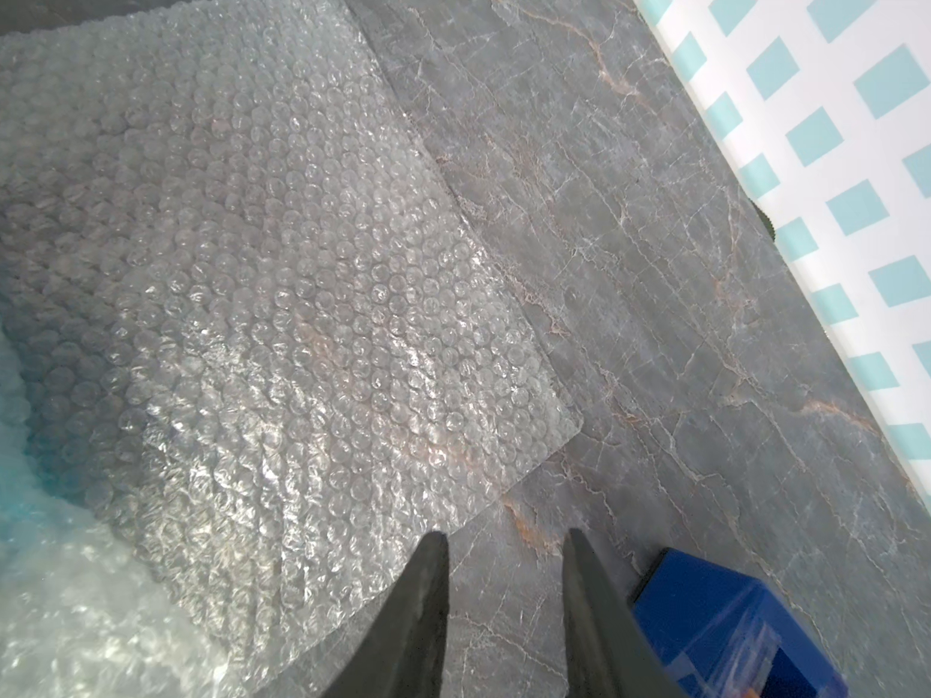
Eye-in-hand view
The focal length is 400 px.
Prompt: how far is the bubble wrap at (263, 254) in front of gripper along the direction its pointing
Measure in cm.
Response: approx. 14.0 cm

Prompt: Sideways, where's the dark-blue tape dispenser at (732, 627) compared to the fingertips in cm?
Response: right 9.4 cm

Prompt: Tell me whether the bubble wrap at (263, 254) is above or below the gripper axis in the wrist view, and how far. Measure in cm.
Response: up 2.9 cm

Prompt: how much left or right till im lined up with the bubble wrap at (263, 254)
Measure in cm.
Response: left 12.7 cm

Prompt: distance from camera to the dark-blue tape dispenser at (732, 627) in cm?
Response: approx. 16.9 cm

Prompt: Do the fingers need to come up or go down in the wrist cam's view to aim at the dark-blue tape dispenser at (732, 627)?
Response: down

